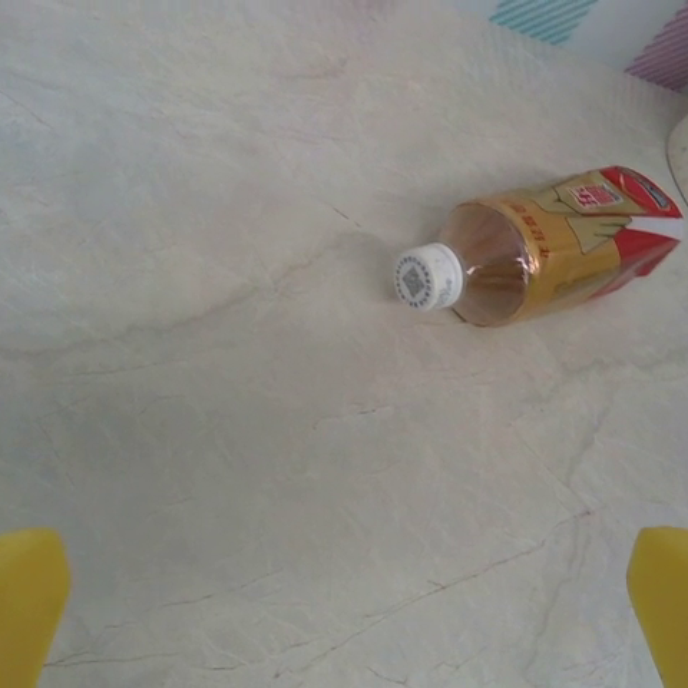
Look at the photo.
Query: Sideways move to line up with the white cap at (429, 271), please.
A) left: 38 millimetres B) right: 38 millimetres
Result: B) right: 38 millimetres
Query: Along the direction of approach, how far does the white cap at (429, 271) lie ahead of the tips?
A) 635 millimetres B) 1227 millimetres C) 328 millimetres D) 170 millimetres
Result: D) 170 millimetres
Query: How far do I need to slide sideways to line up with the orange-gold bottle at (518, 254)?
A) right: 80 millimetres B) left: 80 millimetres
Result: A) right: 80 millimetres
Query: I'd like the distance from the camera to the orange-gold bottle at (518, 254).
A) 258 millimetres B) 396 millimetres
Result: A) 258 millimetres
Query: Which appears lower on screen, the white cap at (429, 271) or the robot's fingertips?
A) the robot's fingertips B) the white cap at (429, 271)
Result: A) the robot's fingertips
